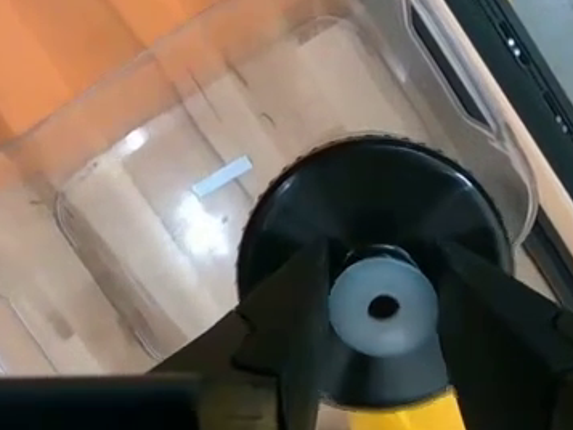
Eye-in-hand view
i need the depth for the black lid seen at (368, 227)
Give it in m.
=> 0.120 meters
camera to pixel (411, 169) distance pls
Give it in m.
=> 0.118 meters
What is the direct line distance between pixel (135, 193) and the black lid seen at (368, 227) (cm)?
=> 25.0 centimeters
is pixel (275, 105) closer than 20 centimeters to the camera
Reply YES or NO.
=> NO
